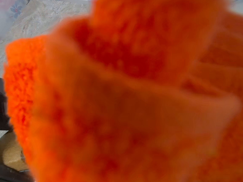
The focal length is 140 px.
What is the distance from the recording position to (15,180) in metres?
0.10

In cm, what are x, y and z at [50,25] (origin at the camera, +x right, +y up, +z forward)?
(-30.6, 26.5, 58.2)

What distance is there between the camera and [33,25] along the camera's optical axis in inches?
23.36

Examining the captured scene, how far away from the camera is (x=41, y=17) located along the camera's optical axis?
0.61 metres

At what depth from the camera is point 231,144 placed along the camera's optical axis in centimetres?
7.1

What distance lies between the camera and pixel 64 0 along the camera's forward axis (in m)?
0.65

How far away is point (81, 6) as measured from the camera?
0.62m

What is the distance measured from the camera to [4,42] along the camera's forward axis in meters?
0.56

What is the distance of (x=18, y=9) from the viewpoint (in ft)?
2.23

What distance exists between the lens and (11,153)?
101 mm
